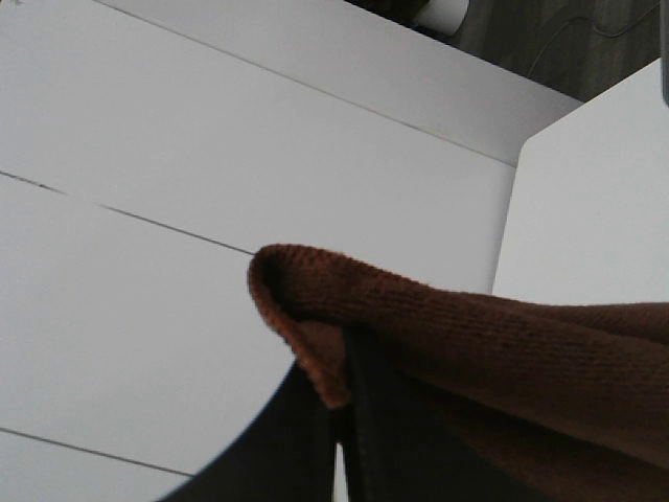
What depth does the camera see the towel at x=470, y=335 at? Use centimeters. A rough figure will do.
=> Looks like 12 cm.
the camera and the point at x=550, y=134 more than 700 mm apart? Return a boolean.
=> true
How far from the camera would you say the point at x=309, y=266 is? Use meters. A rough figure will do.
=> 0.12 m or so.
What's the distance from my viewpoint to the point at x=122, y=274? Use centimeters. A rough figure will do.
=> The depth is 96 cm.
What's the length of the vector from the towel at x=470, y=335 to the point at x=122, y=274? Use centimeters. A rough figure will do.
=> Estimated: 94 cm.
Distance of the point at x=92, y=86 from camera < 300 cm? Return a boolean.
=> true
